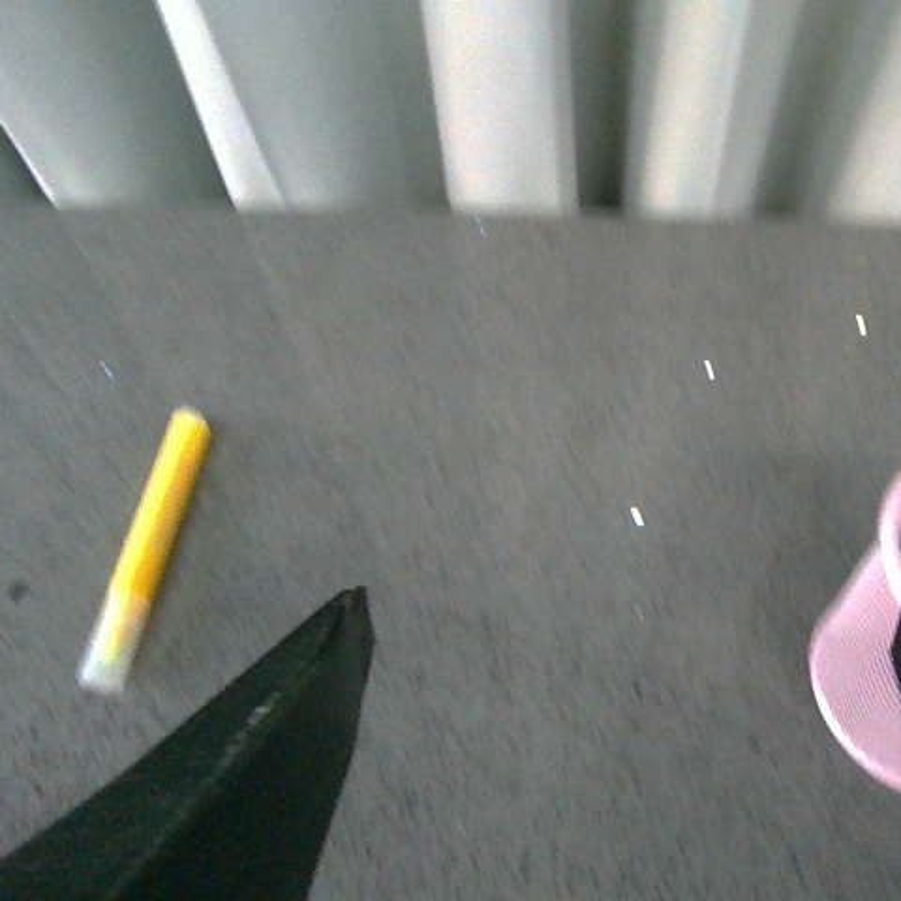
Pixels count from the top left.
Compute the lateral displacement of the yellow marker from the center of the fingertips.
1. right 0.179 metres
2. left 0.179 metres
2. left 0.179 metres
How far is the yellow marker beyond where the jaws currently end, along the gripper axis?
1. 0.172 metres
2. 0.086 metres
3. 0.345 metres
1. 0.172 metres
